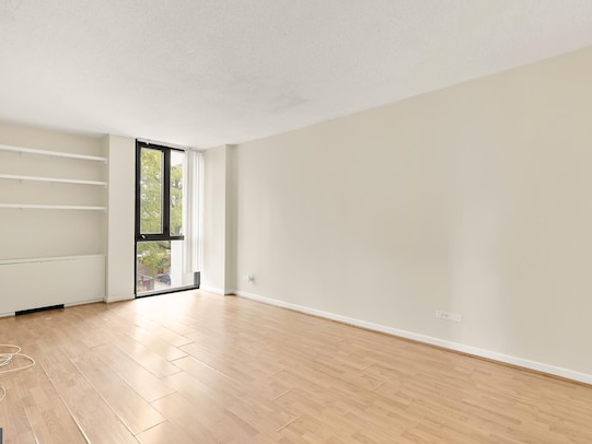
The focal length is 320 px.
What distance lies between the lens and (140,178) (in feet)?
18.1

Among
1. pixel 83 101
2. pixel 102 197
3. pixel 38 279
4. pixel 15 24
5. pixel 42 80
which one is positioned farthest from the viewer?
pixel 102 197

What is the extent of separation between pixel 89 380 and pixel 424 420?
2.61 metres

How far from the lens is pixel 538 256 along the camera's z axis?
2956 mm

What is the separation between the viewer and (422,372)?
2893 millimetres

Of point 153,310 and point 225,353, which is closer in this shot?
point 225,353

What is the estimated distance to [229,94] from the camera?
11.3 feet

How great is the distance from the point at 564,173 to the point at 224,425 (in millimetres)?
3365

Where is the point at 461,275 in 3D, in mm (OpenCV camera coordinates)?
(1677, 542, 3348)

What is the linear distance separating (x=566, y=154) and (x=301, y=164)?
9.72 ft

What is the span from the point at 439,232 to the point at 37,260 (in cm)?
534

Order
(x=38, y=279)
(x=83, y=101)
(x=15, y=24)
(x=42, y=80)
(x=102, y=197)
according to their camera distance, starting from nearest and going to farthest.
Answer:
(x=15, y=24), (x=42, y=80), (x=83, y=101), (x=38, y=279), (x=102, y=197)

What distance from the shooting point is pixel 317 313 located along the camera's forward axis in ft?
15.0

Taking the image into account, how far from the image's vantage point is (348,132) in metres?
4.24

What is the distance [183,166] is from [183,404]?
4708mm

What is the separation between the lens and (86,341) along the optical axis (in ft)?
11.0

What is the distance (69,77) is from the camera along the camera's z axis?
2.91 m

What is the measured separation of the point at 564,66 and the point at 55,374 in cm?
513

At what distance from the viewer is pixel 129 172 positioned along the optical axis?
516 cm

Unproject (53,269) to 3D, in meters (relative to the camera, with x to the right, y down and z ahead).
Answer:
(-3.61, 0.71, 4.47)

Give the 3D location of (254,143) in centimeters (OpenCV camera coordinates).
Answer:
(-74, -137, 546)

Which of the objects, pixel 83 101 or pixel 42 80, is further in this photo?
pixel 83 101

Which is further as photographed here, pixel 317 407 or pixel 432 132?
pixel 432 132
